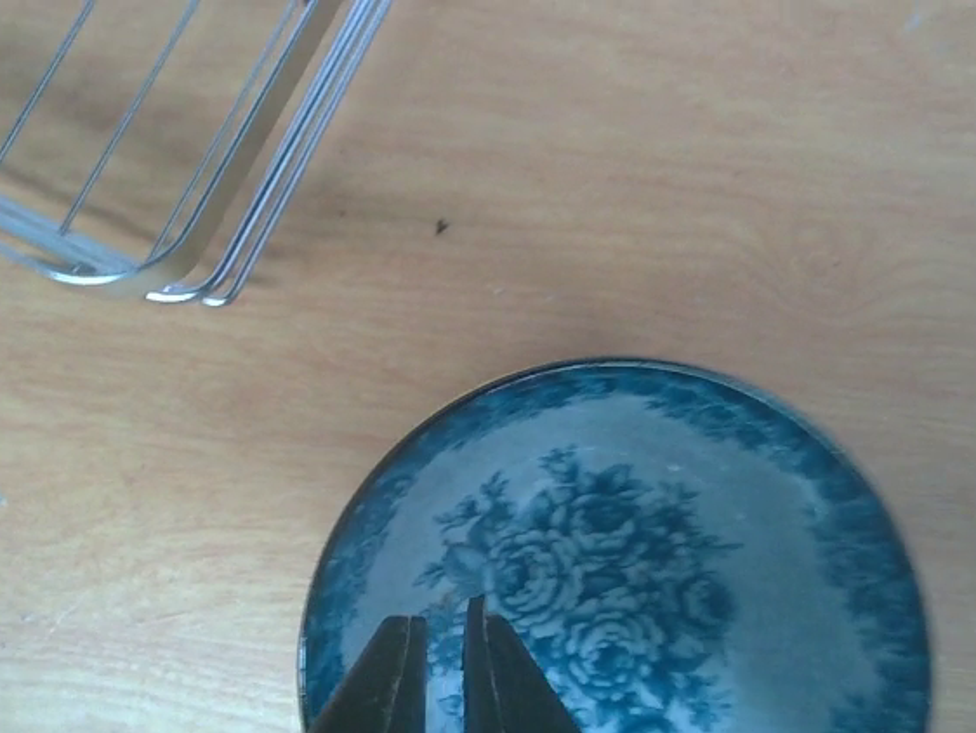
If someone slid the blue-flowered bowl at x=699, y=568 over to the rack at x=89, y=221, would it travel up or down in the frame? up
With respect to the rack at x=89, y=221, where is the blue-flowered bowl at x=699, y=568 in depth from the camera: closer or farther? closer
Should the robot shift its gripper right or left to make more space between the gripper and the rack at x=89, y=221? right
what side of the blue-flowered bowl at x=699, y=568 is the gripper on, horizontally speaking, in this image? left
